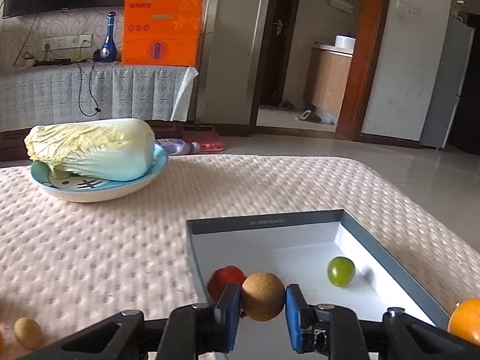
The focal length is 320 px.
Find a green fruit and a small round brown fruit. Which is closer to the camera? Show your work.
Green fruit: at (340, 271), depth ≈ 28.0 cm
Small round brown fruit: at (263, 296), depth ≈ 13.1 cm
Comparison: 13.1 < 28.0
Closer to the camera: small round brown fruit
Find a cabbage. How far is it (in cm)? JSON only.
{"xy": [92, 148], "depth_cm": 35.5}
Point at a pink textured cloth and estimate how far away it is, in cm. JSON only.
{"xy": [72, 240], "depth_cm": 29.0}
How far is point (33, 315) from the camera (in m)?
0.20
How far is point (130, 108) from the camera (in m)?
1.51
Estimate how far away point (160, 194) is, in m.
0.40
